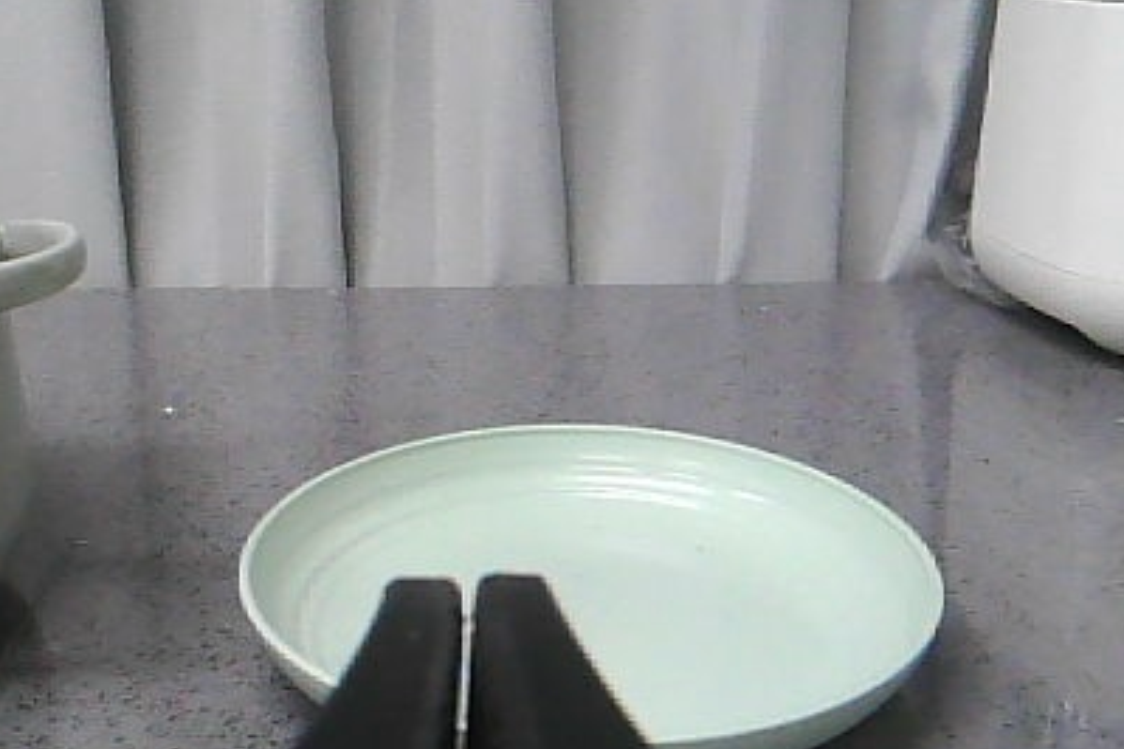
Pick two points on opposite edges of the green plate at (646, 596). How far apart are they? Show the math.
True size ≈ 19.6 cm
Edge pixels: (268, 514), (920, 657)
Size in the image = √((920 − 268)² + (657 − 514)²) = 667 px
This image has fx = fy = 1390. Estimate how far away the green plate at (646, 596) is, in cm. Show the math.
Distance from the camera = focal length × true size / size in the image = 1390 × 19.6 / 667 = 40.8 cm
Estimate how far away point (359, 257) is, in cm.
80.9
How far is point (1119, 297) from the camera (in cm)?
62.2
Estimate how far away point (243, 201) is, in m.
0.797
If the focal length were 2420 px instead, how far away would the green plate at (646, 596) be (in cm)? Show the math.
Distance from the camera = focal length × true size / size in the image = 2420 × 19.6 / 667 = 71.1 cm
